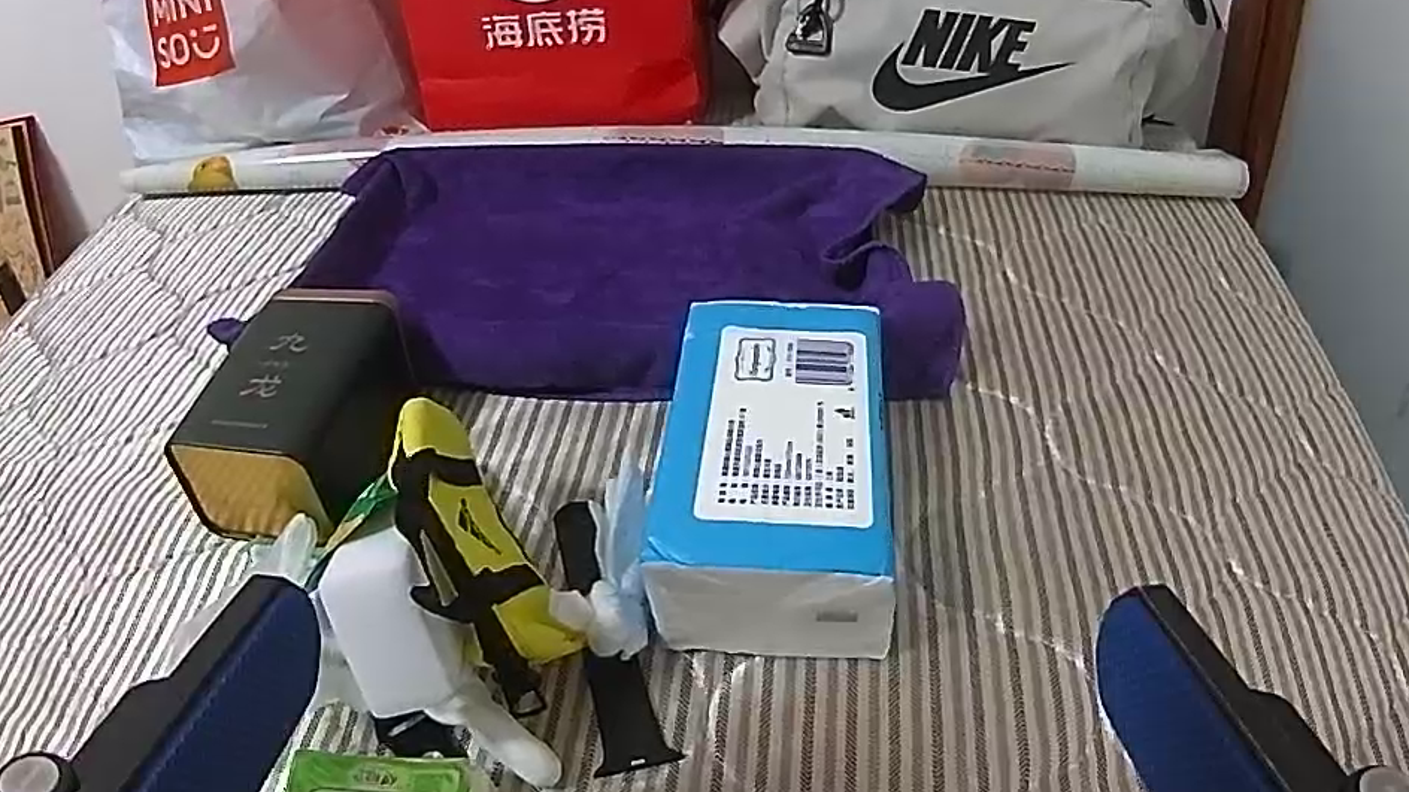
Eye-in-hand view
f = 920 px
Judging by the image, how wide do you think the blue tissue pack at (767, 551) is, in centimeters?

8.9 cm

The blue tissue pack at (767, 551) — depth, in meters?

0.312 m

